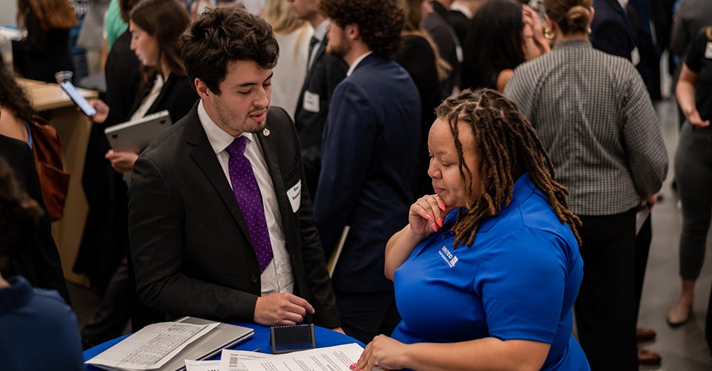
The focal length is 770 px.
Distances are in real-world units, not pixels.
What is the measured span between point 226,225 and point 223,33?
0.55 metres

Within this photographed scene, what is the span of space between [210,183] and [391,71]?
1180 mm

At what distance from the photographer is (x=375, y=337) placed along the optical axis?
1.93m

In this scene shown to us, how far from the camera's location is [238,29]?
213 centimetres

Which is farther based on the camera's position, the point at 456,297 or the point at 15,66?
the point at 15,66

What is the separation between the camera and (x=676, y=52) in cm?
565

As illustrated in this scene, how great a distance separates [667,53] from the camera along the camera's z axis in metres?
10.2

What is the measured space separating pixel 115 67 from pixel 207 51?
6.63 ft

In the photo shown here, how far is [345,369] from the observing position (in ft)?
6.43

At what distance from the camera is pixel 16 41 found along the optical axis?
20.0ft

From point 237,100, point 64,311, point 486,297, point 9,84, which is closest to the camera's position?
point 64,311

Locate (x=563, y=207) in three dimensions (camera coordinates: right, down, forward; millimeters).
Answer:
(519, 55, 1933)

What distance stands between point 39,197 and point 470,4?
170 inches

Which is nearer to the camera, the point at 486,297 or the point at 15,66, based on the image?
the point at 486,297

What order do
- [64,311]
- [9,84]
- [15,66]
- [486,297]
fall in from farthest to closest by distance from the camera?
[15,66] > [9,84] > [486,297] > [64,311]

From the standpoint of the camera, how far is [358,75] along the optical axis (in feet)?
10.0

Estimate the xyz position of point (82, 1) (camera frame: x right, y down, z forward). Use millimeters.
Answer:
(-3250, -2183, 9188)

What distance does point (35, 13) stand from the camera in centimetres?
583

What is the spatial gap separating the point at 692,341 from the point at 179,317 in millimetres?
2949

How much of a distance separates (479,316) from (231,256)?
31.2 inches

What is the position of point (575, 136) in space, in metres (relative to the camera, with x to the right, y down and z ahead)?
(0.88, -0.20, 3.11)

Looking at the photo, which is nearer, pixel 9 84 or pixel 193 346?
pixel 193 346

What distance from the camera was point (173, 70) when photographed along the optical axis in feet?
11.0
